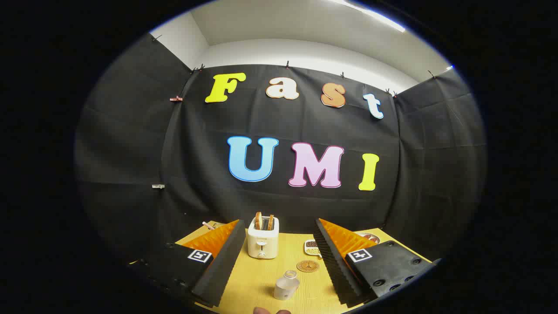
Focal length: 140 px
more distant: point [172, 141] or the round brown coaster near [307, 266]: point [172, 141]
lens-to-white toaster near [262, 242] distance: 440 mm
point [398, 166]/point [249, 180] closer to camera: point [249, 180]
